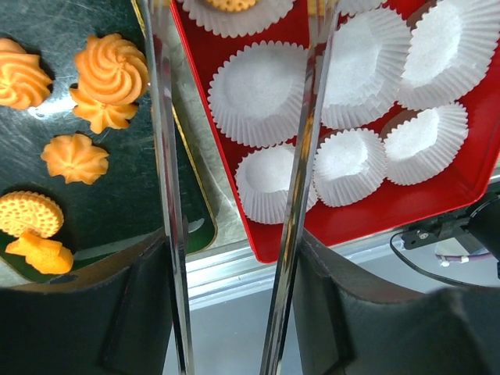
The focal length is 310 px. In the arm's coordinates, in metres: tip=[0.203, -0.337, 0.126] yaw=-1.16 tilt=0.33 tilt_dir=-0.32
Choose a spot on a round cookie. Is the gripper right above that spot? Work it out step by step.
Round cookie: pixel (25, 210)
Where the gripper would land: (222, 171)
Offset right in the picture ≈ -0.151 m
Offset up in the picture ≈ -0.053 m
Picture right, in the arm's axes = (cos(yaw), sin(yaw)) = (cos(-1.16), sin(-1.16)) = (0.399, -0.917)
Picture up, in the arm's axes = (-sin(yaw), cos(yaw)) = (0.917, 0.399)
Move = offset right × picture right + offset up × picture up = -0.151 × (0.399, -0.917) + (-0.053) × (0.917, 0.399) = (-0.109, 0.117) m
Goal = tip + move = (0.203, -0.337) + (-0.109, 0.117) = (0.094, -0.220) m
Length of the move = √((-0.109)² + 0.117²) = 0.160 m
Lined up (within 0.02 m)? 0.160 ≥ 0.02, so no
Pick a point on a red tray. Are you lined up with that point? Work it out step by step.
Red tray: pixel (394, 206)
Where the gripper would land: (222, 171)
Offset right in the picture ≈ 0.154 m
Offset up in the picture ≈ -0.069 m
Picture right, in the arm's axes = (cos(yaw), sin(yaw)) = (cos(-1.16), sin(-1.16)) = (0.399, -0.917)
Picture up, in the arm's axes = (-sin(yaw), cos(yaw)) = (0.917, 0.399)
Move = offset right × picture right + offset up × picture up = 0.154 × (0.399, -0.917) + (-0.069) × (0.917, 0.399) = (-0.002, -0.169) m
Goal = tip + move = (0.203, -0.337) + (-0.002, -0.169) = (0.201, -0.506) m
Length of the move = √((-0.002)² + (-0.169)²) = 0.169 m
Lined up (within 0.02 m)? 0.169 ≥ 0.02, so no
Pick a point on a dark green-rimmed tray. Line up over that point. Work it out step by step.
Dark green-rimmed tray: pixel (117, 210)
Where the gripper would land: (222, 171)
Offset right in the picture ≈ -0.087 m
Offset up in the picture ≈ -0.073 m
Picture right, in the arm's axes = (cos(yaw), sin(yaw)) = (cos(-1.16), sin(-1.16)) = (0.399, -0.917)
Picture up, in the arm's axes = (-sin(yaw), cos(yaw)) = (0.917, 0.399)
Move = offset right × picture right + offset up × picture up = -0.087 × (0.399, -0.917) + (-0.073) × (0.917, 0.399) = (-0.102, 0.051) m
Goal = tip + move = (0.203, -0.337) + (-0.102, 0.051) = (0.101, -0.286) m
Length of the move = √((-0.102)² + 0.051²) = 0.114 m
Lined up to begin with (within 0.02 m)? 0.114 ≥ 0.02, so no
